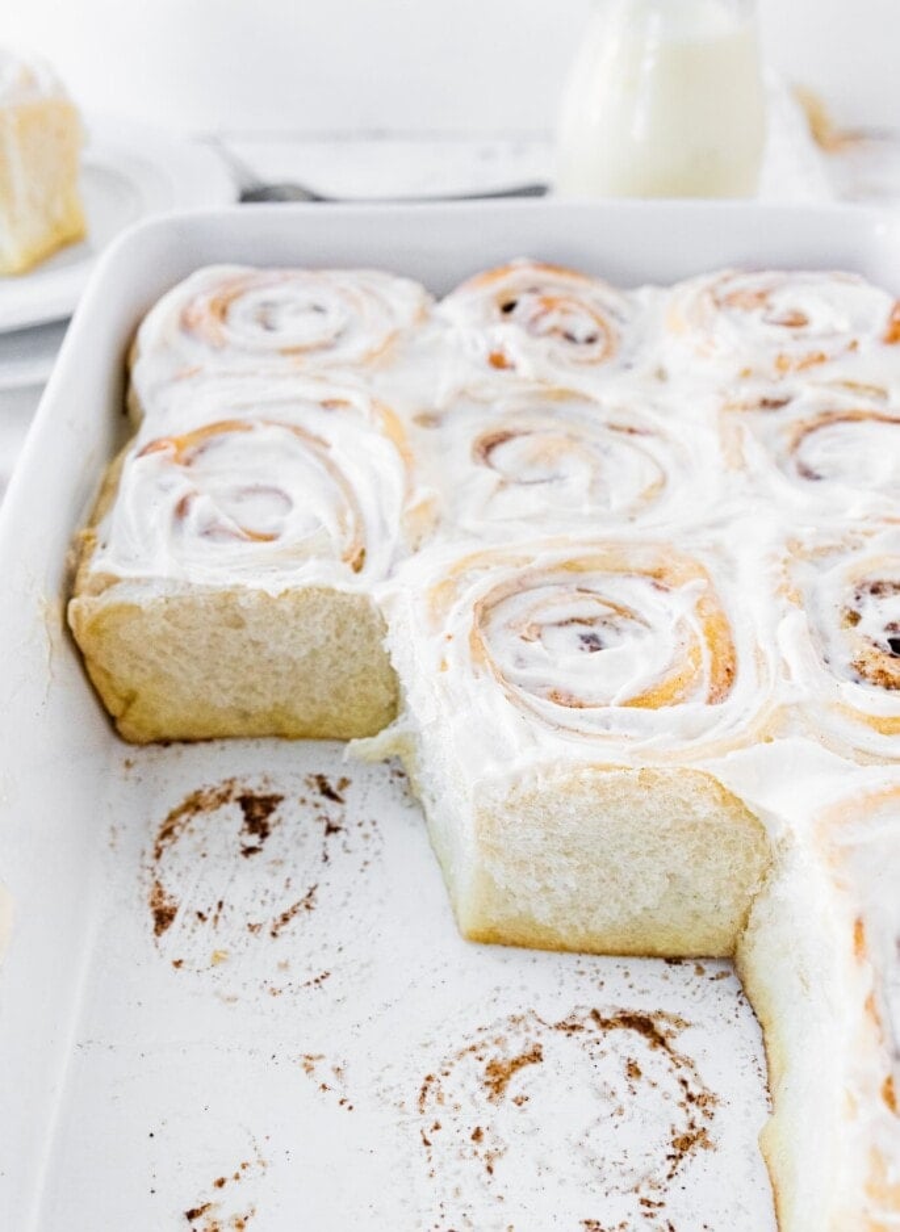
Q1. How far is the cinnamon roll at pixel (580, 742) from me, looking through this camera, in inches? Just the number.
A1. 18.0

Q2. How far is the silver fork from me, looking through this camera, in inches? Just the number.
A2. 27.6

Q3. How far is the spot at pixel (522, 258) from me, looking through this camera, in inches? Just the number.
A3. 24.0

Q4. How far is the spot at pixel (882, 560) from me, looking through this camera, in inches? Just the number.
A4. 19.6

Q5. How far is the spot at pixel (745, 820) from me, looking through this camera, in inches? Just the number.
A5. 17.8

Q6. How far is the spot at pixel (595, 1019) from me, looking through this camera, in inches? Just the number.
A6. 18.8

